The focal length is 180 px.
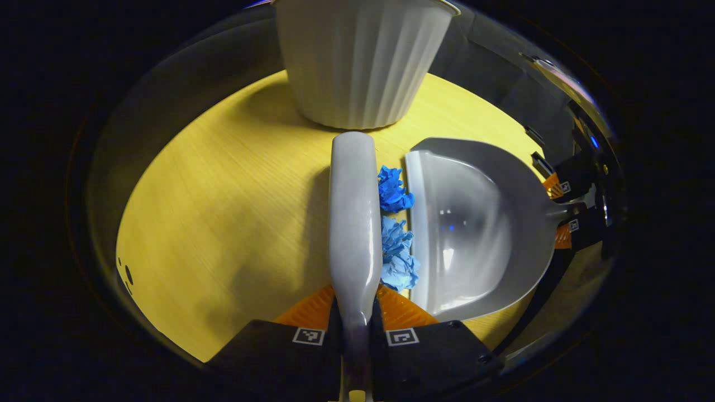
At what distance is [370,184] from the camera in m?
0.115

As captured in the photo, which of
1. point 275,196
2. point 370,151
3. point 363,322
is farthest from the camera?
point 275,196

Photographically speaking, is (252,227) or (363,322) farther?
(252,227)

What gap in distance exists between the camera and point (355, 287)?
0.089 metres

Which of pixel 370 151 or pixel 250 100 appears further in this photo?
pixel 250 100

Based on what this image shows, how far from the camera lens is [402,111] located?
0.199m

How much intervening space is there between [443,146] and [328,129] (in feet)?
0.497

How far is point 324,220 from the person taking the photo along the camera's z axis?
17.4cm

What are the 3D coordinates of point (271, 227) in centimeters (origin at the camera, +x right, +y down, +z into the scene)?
(-8.6, 2.6, 16.7)

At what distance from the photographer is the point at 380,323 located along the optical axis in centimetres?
7.6

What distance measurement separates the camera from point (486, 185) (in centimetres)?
19.0

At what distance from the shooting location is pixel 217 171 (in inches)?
7.24

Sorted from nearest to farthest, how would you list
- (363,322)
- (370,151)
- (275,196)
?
(363,322)
(370,151)
(275,196)

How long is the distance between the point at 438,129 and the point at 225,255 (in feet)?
1.132

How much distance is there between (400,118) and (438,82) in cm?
25.7

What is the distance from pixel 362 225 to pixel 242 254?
0.461 feet

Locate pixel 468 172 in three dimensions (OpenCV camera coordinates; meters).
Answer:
(0.146, -0.048, 0.195)

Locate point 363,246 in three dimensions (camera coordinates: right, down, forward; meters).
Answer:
(0.004, 0.026, 0.098)

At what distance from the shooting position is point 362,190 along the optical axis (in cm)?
11.1

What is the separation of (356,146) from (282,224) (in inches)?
4.40

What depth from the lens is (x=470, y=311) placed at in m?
0.124

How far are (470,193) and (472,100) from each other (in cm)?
33.5

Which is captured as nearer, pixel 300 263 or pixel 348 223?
pixel 348 223
